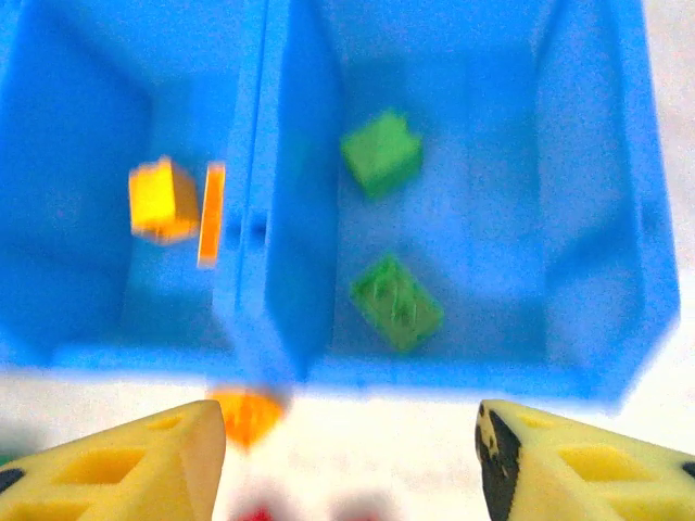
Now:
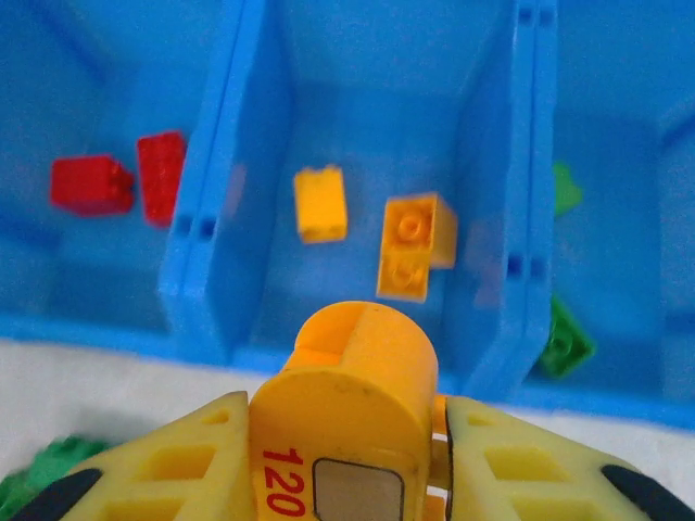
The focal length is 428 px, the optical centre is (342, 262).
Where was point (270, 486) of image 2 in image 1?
moved
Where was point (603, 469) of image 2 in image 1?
on the gripper
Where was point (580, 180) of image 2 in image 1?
[443, 128]
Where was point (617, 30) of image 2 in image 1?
out of view
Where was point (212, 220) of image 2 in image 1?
out of view
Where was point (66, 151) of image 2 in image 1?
out of view
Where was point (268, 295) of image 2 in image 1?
[131, 297]
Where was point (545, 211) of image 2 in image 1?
[266, 164]
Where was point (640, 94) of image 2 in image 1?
[488, 17]
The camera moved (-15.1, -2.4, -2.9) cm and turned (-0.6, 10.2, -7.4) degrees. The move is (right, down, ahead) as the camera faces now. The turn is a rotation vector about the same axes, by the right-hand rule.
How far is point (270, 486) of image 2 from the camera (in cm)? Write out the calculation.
Same point in image 1: it moved, so can't triangulate
Depth by eye ≈ 8.5 cm
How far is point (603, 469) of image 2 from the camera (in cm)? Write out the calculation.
Same point in image 1: it moves with the camera, so can't triangulate
Depth by eye ≈ 6.1 cm
